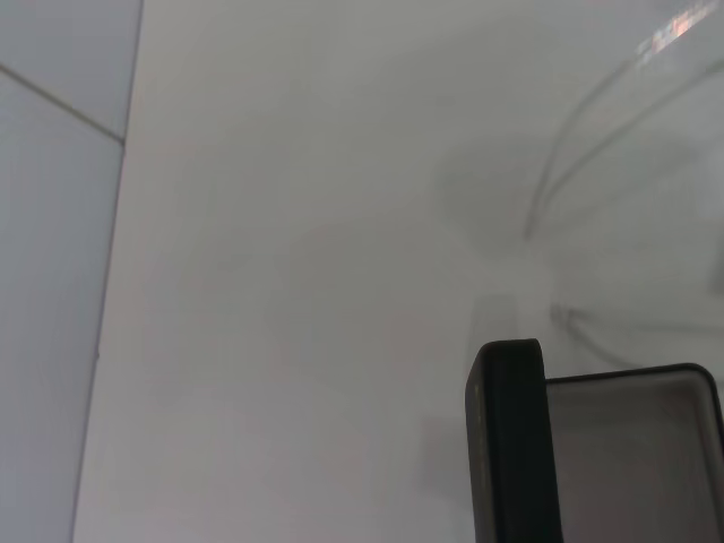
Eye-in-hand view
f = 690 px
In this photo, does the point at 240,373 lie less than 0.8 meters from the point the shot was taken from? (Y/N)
Y.

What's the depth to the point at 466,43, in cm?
Close to 35.1 centimeters.

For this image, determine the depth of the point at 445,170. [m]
Depth: 0.333 meters.

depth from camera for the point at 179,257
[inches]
The depth is 16.1 inches.

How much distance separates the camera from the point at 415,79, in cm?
Maybe 36.1 centimeters.

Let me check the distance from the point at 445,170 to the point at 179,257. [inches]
It's about 6.7 inches.

